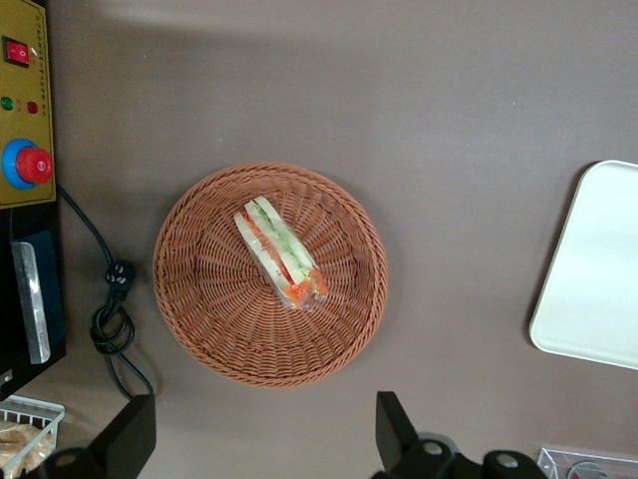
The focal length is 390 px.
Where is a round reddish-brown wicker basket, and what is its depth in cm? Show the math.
Location: (200, 300)
Edge pixels: (154, 275), (387, 275)
Span in pixels = 387 - 154 = 233 px
Physical span ~ 29.0 cm
Depth = focal length * physical span / span in pixels = 390 * 29.0 / 233 = 48.5 cm
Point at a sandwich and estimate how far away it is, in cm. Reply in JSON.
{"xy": [281, 254], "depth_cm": 42.1}
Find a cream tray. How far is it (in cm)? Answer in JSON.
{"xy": [598, 270], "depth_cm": 51.4}
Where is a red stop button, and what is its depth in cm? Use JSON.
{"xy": [36, 166], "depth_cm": 45.9}
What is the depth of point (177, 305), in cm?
50.4
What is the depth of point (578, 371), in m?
0.547
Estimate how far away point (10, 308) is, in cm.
44.4
